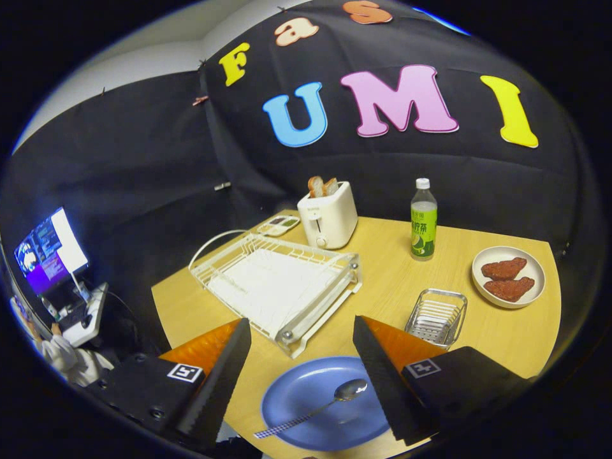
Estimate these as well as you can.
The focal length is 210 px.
Depth reading at the plate seen at (x=305, y=392)? In cm, please. Reply in plain English.
The camera's distance to the plate seen at (x=305, y=392) comes out to 20.6cm.
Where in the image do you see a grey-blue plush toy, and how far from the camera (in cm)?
I can't find the grey-blue plush toy in this picture.
